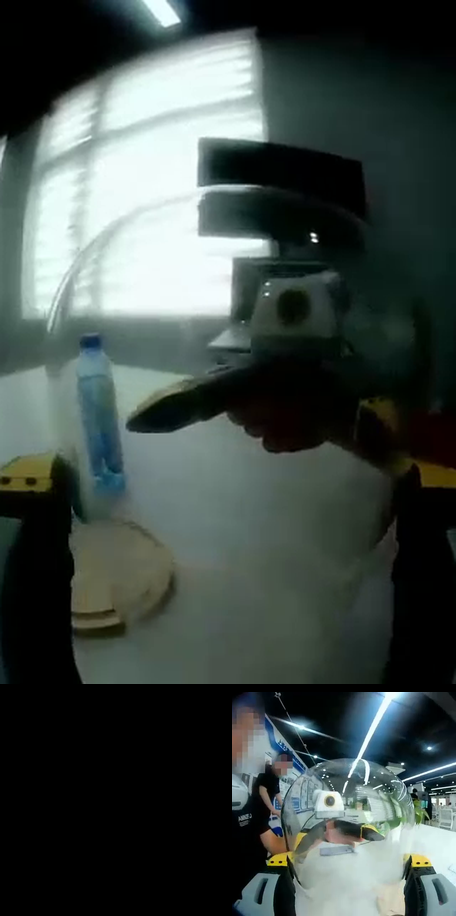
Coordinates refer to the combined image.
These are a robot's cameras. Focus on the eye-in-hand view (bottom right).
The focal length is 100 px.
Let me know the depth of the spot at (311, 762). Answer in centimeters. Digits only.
376.5

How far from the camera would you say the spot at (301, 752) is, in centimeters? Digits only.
279.1

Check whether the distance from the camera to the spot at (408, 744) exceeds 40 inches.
yes

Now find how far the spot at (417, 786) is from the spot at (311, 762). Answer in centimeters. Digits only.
499.2

